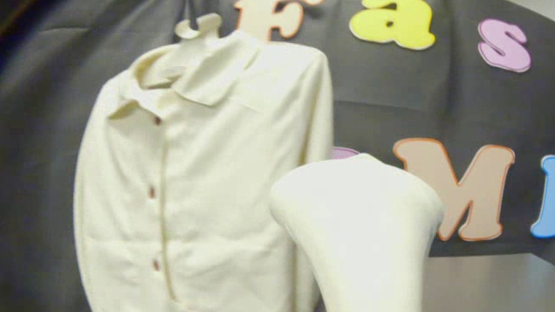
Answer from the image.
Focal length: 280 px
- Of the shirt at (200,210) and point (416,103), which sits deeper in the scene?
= point (416,103)
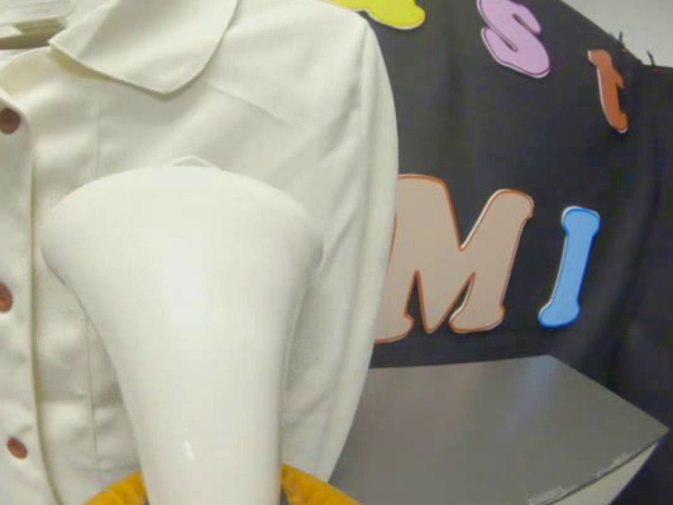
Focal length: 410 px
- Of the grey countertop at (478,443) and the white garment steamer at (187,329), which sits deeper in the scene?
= grey countertop
